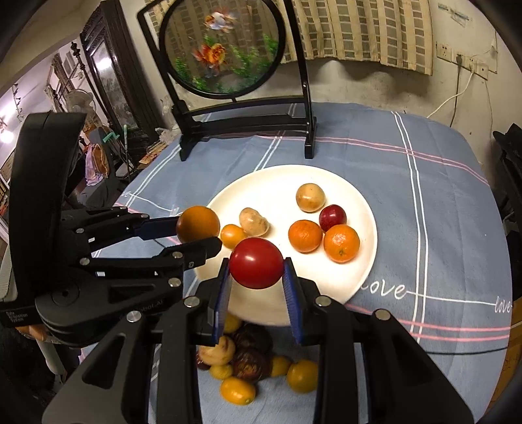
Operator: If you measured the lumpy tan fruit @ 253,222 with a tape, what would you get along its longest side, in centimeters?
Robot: ~4.6 centimeters
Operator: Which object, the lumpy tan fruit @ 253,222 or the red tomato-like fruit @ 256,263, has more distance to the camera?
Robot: the lumpy tan fruit
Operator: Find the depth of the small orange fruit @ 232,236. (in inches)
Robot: ~10.6 inches
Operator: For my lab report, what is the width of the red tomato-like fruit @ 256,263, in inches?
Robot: ~1.2 inches
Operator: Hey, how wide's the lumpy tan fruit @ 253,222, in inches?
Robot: ~1.3 inches
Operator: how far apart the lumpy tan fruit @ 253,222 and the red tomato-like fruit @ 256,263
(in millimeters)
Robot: ~168 millimeters
